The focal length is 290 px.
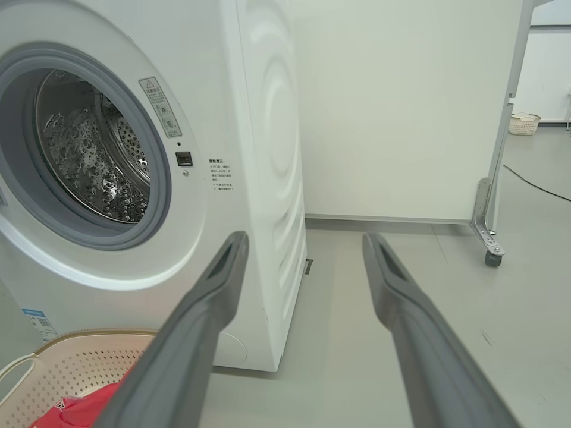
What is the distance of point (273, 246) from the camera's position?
554 mm

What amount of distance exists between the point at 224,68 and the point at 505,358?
0.761 metres

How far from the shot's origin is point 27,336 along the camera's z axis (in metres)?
0.753

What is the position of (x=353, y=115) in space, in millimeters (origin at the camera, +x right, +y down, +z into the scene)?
(214, -313, 948)

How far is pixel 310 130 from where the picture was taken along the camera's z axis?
0.996 metres

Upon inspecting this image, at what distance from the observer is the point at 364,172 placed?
1010 mm

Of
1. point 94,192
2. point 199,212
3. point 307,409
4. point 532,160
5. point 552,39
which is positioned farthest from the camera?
point 552,39

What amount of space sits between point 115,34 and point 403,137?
2.662ft

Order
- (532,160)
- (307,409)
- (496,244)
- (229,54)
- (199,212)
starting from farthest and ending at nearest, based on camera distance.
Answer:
(532,160), (496,244), (307,409), (199,212), (229,54)

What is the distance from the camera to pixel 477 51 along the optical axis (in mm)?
810

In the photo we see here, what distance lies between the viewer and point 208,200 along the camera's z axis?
0.431m

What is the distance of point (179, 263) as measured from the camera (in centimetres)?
50.9

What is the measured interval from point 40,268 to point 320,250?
77.7 cm

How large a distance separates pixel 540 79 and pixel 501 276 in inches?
124.13

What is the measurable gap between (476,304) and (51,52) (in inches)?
39.13

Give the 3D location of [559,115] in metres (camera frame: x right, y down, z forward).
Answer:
(2.810, -1.024, 2.893)

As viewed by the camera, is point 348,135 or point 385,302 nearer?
point 385,302

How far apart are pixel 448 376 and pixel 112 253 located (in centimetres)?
60.5

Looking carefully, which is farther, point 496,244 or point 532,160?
point 532,160

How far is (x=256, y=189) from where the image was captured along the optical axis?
0.450 metres

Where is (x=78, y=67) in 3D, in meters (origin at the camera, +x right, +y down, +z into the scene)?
(-0.281, -0.199, 0.408)

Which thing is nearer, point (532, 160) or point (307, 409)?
point (307, 409)

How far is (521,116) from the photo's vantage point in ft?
8.701
